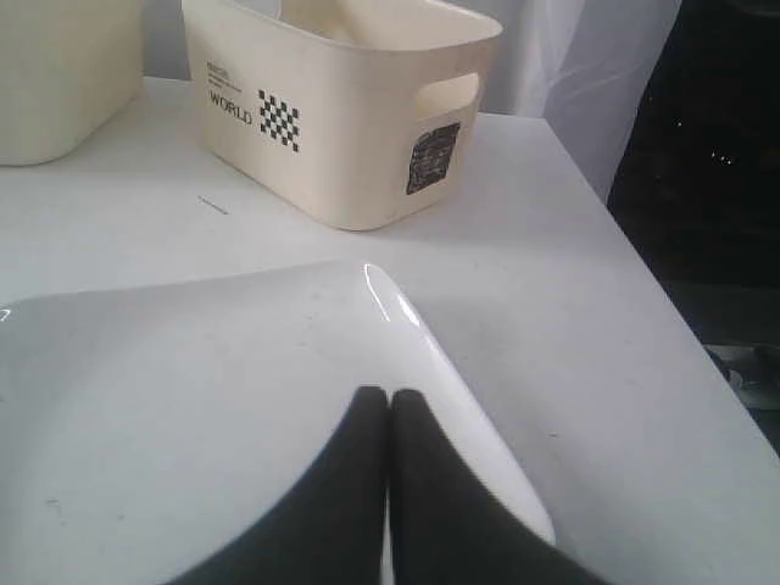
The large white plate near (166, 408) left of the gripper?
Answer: Yep
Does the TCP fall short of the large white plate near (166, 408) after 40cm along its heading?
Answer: Nope
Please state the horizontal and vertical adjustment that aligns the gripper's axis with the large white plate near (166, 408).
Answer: Left: 11.3cm, down: 10.6cm
